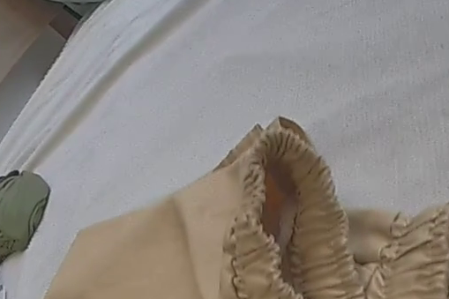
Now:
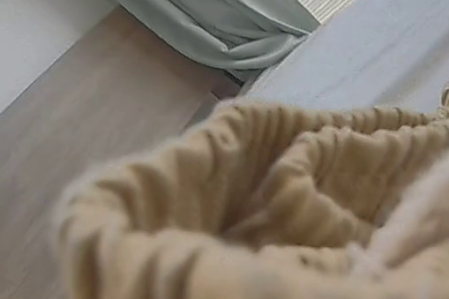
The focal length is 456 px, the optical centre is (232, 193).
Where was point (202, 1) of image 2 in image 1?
out of view
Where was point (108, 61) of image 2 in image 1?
out of view
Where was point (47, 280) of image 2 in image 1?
out of view
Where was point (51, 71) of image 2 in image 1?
out of view
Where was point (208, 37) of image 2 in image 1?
out of view
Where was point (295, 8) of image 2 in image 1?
out of view
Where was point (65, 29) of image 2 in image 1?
out of view
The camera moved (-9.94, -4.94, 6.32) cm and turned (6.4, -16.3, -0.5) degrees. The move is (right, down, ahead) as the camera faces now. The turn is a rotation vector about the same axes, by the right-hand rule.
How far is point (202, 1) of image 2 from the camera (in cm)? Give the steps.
In image 1: out of view, so can't triangulate
Estimated depth ≈ 123.5 cm
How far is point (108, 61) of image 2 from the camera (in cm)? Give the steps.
In image 1: out of view, so can't triangulate
Estimated depth ≈ 125.0 cm
